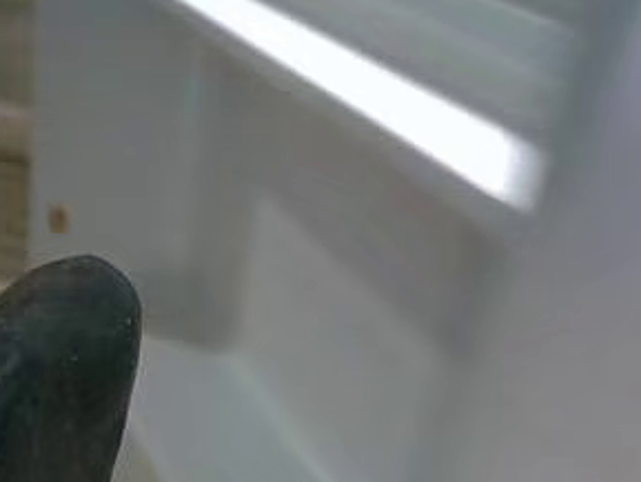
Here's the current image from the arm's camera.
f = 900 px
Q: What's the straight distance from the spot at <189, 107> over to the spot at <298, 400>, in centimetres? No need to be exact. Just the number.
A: 15
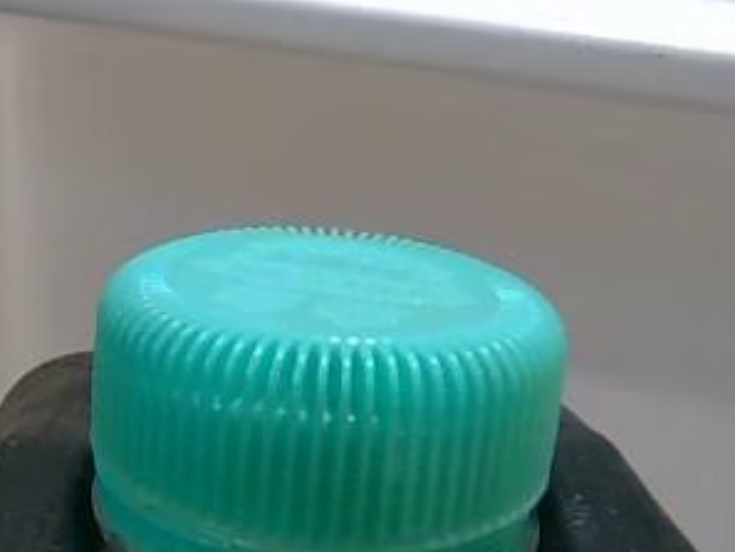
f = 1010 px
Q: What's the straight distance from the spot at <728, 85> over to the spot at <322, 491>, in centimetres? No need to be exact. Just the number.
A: 11
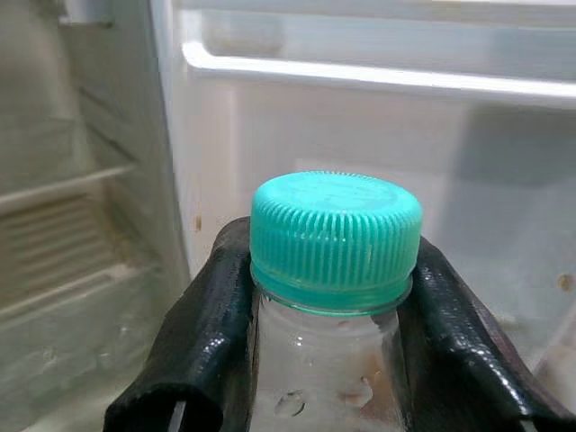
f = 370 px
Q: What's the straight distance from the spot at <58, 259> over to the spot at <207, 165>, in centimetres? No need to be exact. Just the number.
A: 38
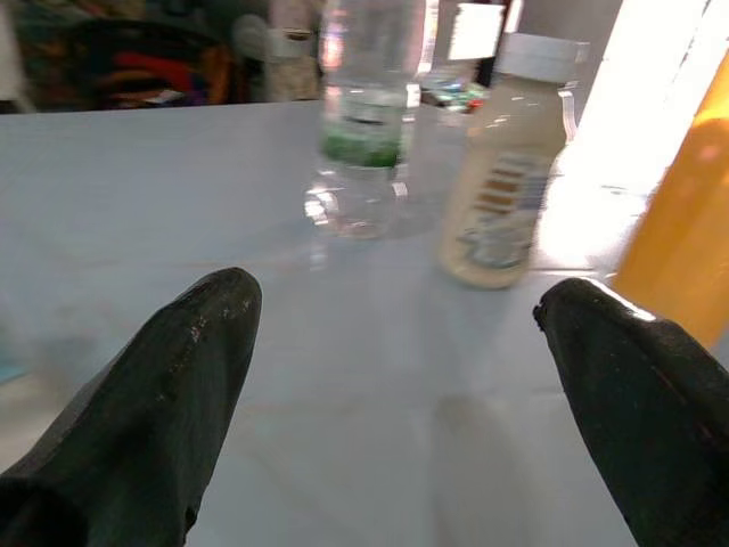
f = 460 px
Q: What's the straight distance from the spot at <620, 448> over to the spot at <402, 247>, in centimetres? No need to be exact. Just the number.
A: 25
